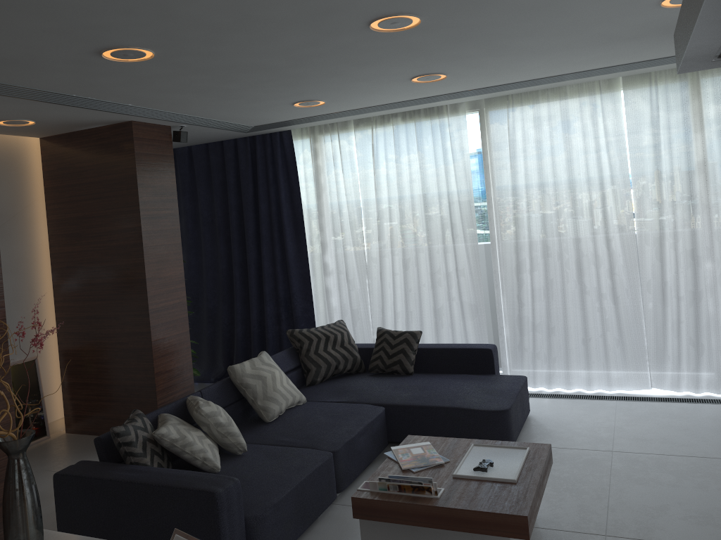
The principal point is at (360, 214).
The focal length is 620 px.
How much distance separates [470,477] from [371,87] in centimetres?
270

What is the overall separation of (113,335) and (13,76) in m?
2.45

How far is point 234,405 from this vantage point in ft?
13.8

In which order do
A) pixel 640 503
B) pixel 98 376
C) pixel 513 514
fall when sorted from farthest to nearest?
pixel 98 376, pixel 640 503, pixel 513 514

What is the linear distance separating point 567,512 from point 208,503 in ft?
6.01

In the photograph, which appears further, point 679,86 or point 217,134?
point 217,134

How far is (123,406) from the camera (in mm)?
5068

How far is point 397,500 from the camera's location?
2796mm

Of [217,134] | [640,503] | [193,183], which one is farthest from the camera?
[193,183]

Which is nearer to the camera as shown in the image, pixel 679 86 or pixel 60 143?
pixel 679 86

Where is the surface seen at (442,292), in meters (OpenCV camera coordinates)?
(0.76, 0.72, 5.75)

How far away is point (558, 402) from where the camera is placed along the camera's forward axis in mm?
4983

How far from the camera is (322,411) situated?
4.24m

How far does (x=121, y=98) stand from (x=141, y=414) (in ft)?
6.67

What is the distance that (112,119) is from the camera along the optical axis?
15.9 ft

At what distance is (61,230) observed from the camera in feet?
17.3

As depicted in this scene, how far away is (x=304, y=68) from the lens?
376 centimetres

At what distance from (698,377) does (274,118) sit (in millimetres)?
4027

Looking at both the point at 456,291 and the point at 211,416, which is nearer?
the point at 211,416

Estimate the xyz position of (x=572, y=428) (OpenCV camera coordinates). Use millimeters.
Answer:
(1500, 1514, 4394)

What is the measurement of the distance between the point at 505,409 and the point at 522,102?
8.53 ft

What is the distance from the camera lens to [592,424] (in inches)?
175

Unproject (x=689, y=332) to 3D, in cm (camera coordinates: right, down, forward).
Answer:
(259, 93, 489)
